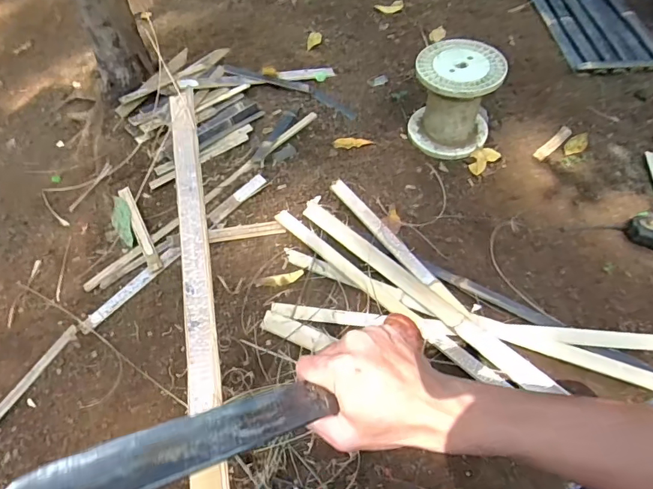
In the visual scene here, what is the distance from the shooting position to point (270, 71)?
1310mm

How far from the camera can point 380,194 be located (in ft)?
3.682

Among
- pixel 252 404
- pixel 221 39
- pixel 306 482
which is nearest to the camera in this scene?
pixel 252 404

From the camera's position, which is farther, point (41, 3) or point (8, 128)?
point (41, 3)

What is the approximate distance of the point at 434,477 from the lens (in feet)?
2.513

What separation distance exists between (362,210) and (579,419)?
27.50 inches

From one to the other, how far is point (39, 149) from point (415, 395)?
4.194 ft

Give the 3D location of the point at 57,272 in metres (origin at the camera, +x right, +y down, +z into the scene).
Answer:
(-0.585, 0.061, 1.005)

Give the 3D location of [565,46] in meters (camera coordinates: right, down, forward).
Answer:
(0.749, -0.621, 1.515)

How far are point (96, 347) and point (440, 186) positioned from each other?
32.38 inches

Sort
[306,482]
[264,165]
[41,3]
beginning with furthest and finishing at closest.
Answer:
[41,3]
[264,165]
[306,482]

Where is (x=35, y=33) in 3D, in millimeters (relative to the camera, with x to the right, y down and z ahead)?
(-1124, -815, 1779)

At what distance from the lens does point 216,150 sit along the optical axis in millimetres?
1123

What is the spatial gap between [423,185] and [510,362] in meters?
0.478

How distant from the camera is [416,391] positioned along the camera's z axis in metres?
0.356

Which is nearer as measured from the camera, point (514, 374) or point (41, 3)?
point (514, 374)

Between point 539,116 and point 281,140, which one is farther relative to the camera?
point 539,116

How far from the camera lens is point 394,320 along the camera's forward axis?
451 millimetres

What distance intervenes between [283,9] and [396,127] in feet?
2.574

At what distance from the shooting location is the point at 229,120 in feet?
3.828

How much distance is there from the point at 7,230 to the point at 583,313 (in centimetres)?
127.5

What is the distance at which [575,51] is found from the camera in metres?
1.483

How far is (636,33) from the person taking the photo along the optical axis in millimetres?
1579
